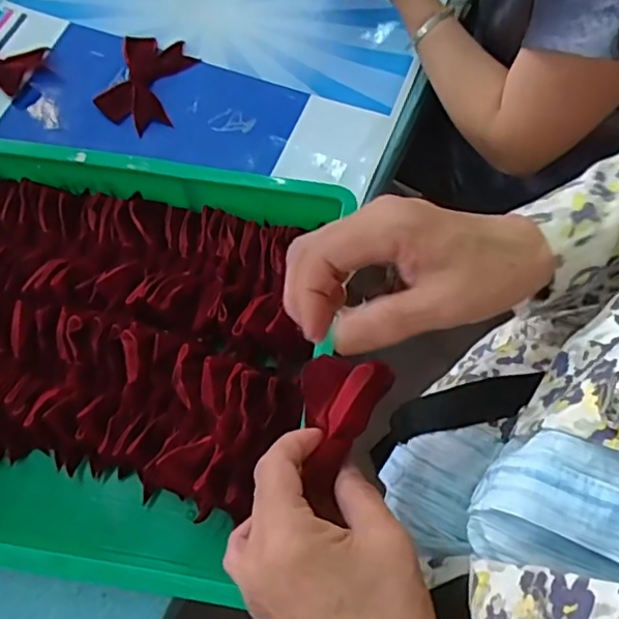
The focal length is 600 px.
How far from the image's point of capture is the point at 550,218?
0.286 metres

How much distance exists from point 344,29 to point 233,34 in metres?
0.141

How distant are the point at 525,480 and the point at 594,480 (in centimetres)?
2.4

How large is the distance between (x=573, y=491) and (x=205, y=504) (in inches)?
13.70

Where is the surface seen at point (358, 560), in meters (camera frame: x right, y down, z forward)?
(0.020, 0.103, 0.244)

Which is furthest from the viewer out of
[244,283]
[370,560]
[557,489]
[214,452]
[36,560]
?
[244,283]

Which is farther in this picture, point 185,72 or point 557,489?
point 185,72

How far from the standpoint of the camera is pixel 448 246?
0.866 ft

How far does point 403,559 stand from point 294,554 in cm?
4.8

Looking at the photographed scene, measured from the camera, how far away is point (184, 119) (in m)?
0.708

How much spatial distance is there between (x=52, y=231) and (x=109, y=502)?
272 millimetres

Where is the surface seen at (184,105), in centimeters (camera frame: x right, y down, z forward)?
(-14.9, -24.4, 71.3)

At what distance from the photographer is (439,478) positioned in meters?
0.323

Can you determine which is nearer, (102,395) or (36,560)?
(36,560)

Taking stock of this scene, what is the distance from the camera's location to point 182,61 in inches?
29.30

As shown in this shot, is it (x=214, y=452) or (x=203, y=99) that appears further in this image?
(x=203, y=99)

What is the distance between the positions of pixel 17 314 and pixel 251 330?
21.8 cm

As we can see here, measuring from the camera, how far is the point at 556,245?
0.919ft

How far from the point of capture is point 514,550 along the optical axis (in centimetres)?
23.3

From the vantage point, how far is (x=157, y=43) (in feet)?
2.475

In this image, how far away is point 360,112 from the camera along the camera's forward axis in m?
0.712

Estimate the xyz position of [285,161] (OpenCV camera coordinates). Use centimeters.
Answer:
(-2.8, -16.8, 68.0)

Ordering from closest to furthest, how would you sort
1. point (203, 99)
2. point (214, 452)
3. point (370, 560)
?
point (370, 560), point (214, 452), point (203, 99)
